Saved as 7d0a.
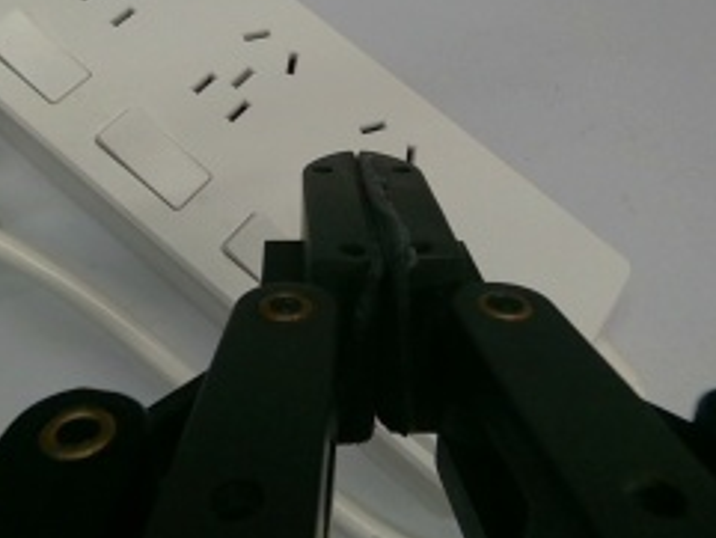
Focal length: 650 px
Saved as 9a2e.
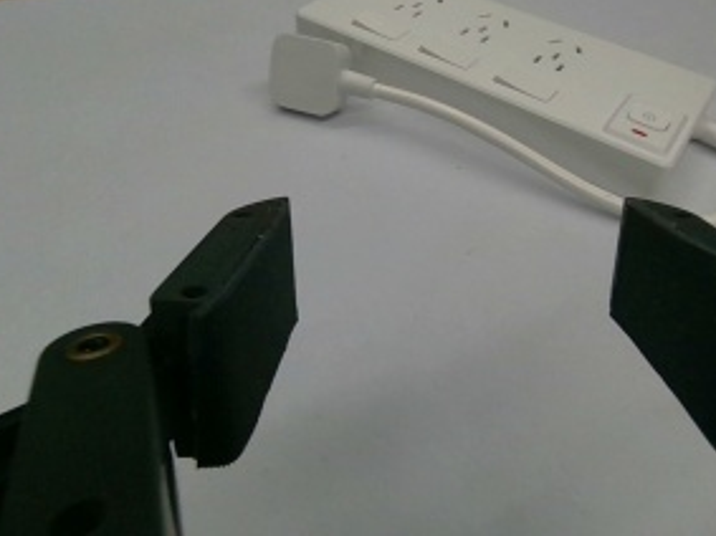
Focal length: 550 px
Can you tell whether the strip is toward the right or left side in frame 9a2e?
right
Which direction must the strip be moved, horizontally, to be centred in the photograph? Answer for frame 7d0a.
right
